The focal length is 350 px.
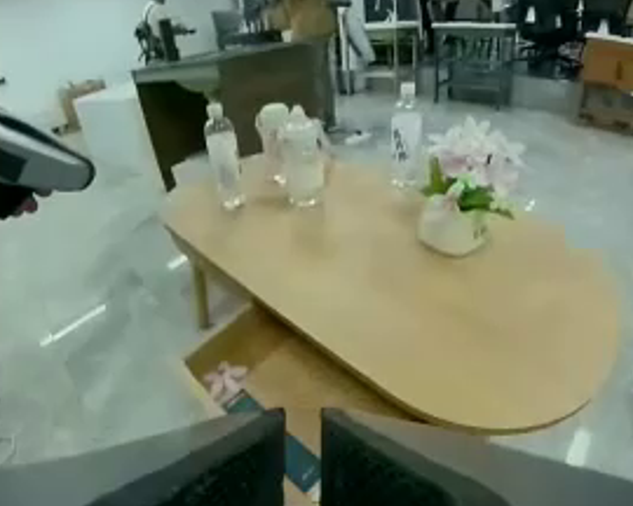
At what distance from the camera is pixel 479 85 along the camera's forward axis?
3075 millimetres

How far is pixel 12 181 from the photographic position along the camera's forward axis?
18.2 cm

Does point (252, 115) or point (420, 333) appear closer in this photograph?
point (420, 333)

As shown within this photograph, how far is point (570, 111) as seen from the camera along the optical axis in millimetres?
2694

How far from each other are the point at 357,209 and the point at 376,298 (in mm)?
265

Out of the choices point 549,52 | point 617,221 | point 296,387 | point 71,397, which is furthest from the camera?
point 549,52

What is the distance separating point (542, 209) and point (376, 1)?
3252 mm

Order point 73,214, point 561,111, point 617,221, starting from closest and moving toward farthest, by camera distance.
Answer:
point 617,221 < point 73,214 < point 561,111

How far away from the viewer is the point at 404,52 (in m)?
3.622

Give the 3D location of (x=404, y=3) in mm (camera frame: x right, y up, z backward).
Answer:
(971, 2679, -3280)

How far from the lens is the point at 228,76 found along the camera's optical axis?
1098 mm

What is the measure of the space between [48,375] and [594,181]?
8.723ft

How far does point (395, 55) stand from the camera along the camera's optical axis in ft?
11.153

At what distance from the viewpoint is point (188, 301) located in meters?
1.215

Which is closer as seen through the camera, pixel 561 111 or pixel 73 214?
pixel 73 214

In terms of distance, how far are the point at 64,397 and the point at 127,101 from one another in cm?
192.9

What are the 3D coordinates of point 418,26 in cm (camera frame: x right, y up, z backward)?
(111.5, 241.8, -333.6)

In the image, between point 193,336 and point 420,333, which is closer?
point 420,333

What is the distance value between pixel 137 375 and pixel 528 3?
426.8 centimetres

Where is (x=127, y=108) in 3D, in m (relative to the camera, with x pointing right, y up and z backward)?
(-1.257, 0.961, -2.078)

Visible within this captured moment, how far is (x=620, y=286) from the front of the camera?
41.25 inches

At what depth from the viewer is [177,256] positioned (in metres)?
1.449

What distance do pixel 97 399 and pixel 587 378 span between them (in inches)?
43.82
